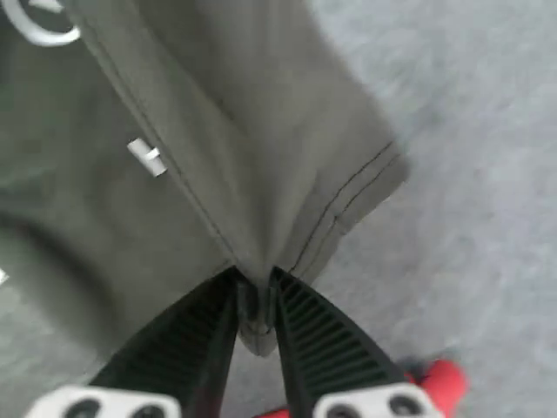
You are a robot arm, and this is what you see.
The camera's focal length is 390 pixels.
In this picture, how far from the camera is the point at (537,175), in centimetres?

~26 centimetres.

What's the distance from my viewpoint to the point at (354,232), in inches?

~9 inches.

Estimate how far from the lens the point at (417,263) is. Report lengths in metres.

~0.25 metres.

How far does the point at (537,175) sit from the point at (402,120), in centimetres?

~11 centimetres.

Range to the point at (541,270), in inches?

~11 inches.

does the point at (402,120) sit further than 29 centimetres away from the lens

No.

